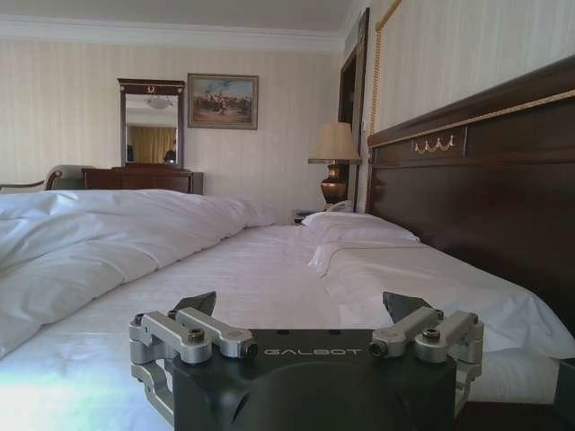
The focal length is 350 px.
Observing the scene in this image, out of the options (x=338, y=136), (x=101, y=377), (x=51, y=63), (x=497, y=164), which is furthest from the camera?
(x=51, y=63)

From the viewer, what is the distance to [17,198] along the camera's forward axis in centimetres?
87.5

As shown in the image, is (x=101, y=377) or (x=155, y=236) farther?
(x=155, y=236)

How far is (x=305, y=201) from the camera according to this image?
4.189m

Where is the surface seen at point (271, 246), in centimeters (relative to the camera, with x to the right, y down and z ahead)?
(-5.2, 13.1, 165.6)

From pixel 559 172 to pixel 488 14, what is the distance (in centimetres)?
68.5

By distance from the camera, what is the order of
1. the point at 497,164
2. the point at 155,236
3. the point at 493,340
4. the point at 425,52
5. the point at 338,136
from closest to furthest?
the point at 493,340 < the point at 497,164 < the point at 155,236 < the point at 425,52 < the point at 338,136

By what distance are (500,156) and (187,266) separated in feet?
3.485

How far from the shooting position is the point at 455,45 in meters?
1.370

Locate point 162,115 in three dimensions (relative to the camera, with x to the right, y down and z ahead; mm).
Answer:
(-1374, -1177, 3995)

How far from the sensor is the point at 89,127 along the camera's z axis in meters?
4.040

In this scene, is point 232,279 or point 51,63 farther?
point 51,63

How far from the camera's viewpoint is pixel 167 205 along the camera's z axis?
1.247m

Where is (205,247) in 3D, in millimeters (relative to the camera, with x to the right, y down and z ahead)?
(-331, 123, 1504)

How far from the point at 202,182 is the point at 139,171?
721 mm

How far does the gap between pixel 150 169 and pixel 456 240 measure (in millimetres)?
3276

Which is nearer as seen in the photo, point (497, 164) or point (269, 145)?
point (497, 164)

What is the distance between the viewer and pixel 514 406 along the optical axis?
0.501 m

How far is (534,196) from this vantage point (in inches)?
34.38

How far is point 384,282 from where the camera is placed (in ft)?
2.631

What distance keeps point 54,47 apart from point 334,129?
11.232 ft

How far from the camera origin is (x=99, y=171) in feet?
11.937

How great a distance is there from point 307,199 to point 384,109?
2003mm
